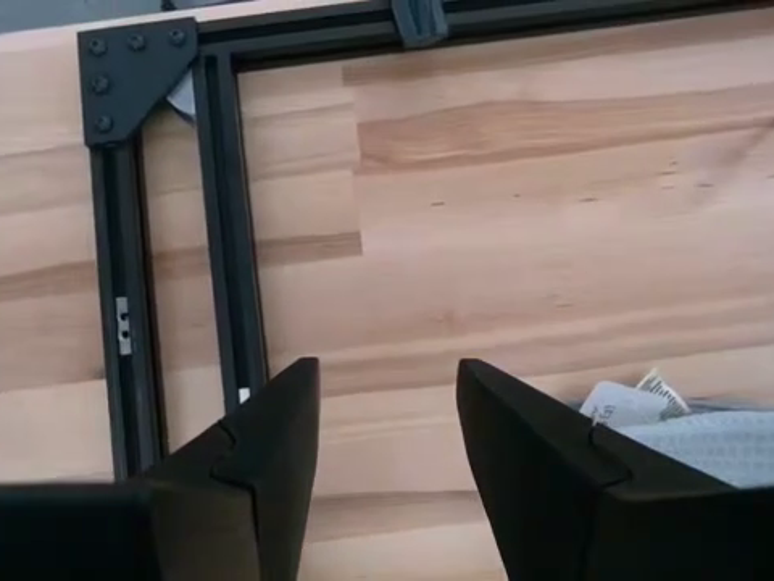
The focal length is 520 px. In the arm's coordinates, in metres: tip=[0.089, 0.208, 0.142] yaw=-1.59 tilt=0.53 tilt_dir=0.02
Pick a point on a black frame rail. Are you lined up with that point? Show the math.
Black frame rail: pixel (137, 57)
Going straight down, the gripper lands at: (374, 389)
Error right in the picture: about -0.117 m
Error up in the picture: about 0.164 m
Picture right, in the arm's axes = (cos(yaw), sin(yaw)) = (cos(-1.59), sin(-1.59)) = (-0.019, -1.000)
Picture up, in the arm's axes = (-sin(yaw), cos(yaw)) = (1.000, -0.019)
Move = error right * picture right + error up * picture up = -0.117 * (-0.019, -1.000) + 0.164 * (1.000, -0.019) = (0.166, 0.114) m
Goal = tip + move = (0.089, 0.208) + (0.166, 0.114) = (0.255, 0.322) m
Distance to move = sqrt(0.166^2 + 0.114^2) = 0.201 m
Lined up (within 0.02 m)? 0.201 >= 0.02, so no
